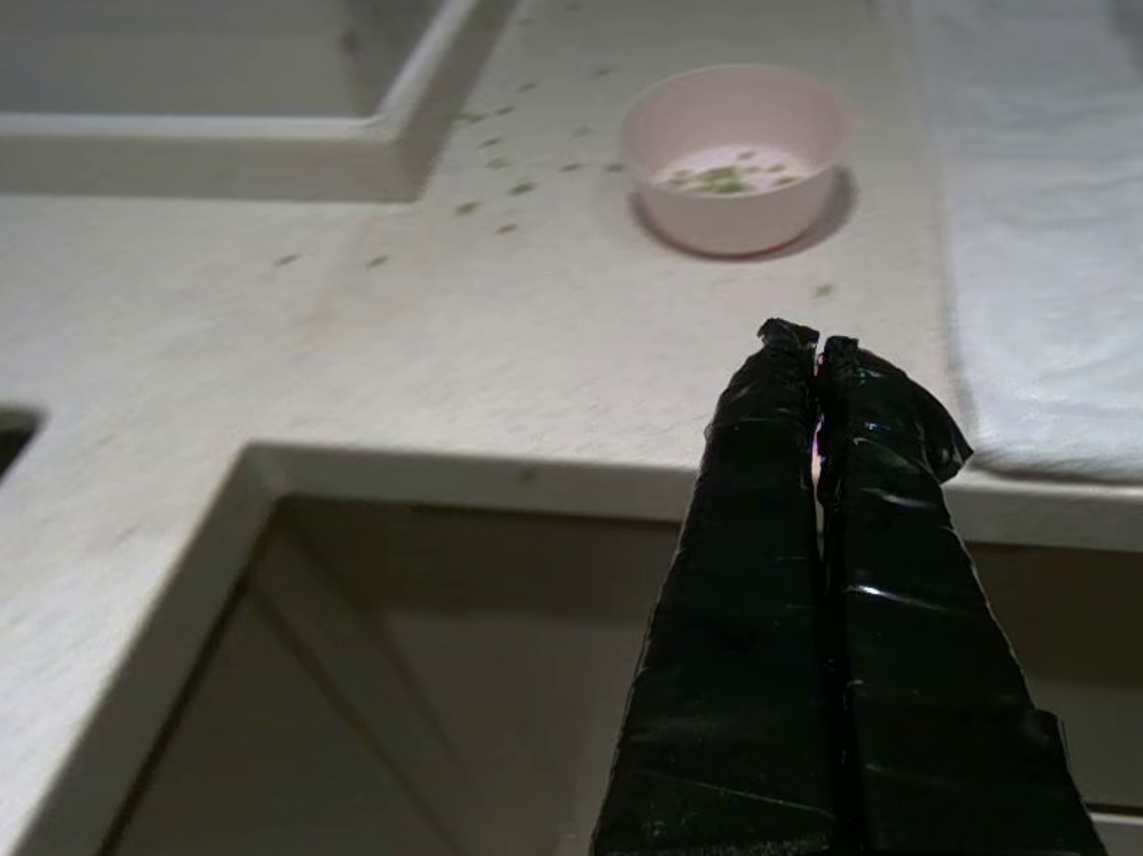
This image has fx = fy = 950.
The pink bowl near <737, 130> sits fifty-five centimetres from the camera.
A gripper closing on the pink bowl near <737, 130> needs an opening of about twelve centimetres.
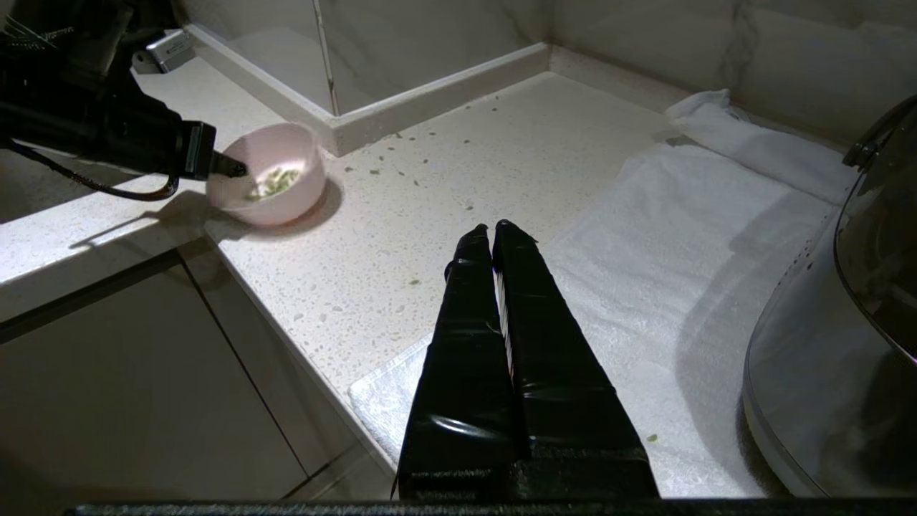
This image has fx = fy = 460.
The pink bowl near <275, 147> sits fifty-three centimetres from the camera.
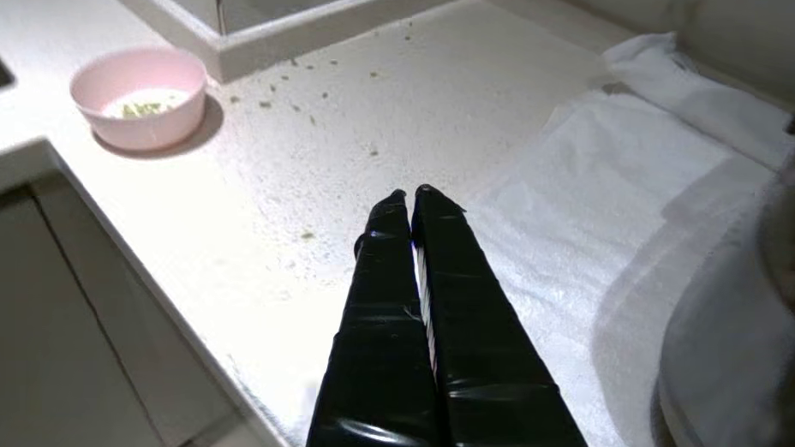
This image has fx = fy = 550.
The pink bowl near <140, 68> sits fifty-five centimetres from the camera.
